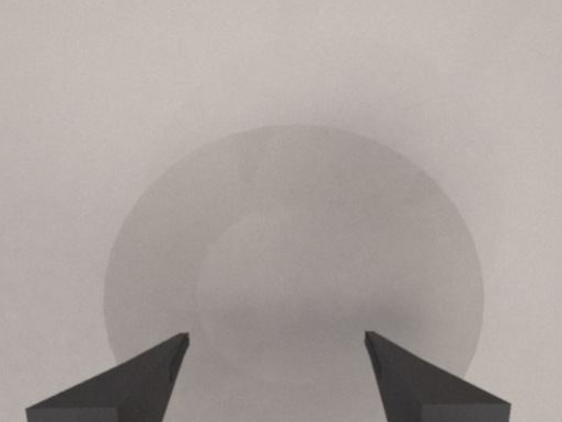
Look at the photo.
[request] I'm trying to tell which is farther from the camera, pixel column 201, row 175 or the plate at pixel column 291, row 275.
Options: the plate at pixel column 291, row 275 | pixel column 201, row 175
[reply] the plate at pixel column 291, row 275
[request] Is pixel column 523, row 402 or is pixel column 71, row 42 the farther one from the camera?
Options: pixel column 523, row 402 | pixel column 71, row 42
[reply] pixel column 523, row 402
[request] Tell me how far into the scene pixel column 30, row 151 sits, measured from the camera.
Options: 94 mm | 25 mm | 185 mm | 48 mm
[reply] 185 mm
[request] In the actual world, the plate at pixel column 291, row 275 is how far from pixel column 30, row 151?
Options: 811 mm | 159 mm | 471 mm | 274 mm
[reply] 159 mm
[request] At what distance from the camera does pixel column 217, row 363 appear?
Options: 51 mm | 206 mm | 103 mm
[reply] 206 mm
